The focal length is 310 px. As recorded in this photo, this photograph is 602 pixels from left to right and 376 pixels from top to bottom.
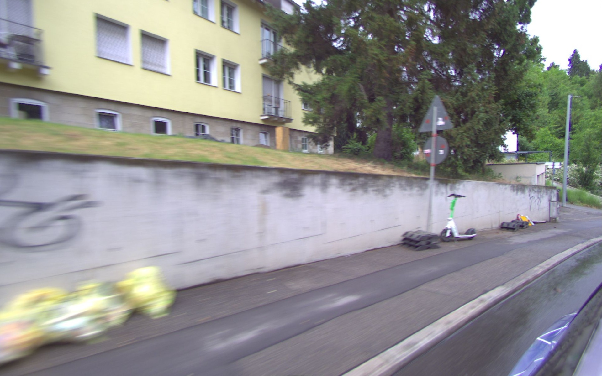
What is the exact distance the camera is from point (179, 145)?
5.89 m

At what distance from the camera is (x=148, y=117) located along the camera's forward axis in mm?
11950

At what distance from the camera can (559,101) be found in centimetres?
7651

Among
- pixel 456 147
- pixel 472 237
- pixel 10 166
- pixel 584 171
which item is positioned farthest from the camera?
pixel 584 171

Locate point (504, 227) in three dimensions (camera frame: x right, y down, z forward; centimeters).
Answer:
(676, 136, 1011)

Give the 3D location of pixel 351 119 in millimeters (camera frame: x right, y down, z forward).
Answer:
(2784, -3146, 15745)

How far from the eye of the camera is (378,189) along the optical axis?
6.38m

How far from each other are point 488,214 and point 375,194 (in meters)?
5.83

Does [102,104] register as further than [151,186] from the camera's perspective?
Yes

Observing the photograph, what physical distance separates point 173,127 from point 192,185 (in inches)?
394

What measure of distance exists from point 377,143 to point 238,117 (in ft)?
22.7

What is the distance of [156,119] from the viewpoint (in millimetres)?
12317

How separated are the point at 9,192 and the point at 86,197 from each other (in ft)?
1.87

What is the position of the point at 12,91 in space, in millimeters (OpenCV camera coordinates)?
(-8047, -2540, 8813)

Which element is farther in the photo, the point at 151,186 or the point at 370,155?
the point at 370,155

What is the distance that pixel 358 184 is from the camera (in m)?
5.96

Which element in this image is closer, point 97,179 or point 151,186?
point 97,179

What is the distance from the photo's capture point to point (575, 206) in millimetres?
21420

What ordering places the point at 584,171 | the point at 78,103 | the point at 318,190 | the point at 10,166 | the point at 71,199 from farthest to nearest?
the point at 584,171, the point at 78,103, the point at 318,190, the point at 71,199, the point at 10,166

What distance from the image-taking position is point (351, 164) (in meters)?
9.08

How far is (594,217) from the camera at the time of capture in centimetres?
1623

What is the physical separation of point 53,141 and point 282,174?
3.31 meters

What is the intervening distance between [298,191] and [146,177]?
2.27 m
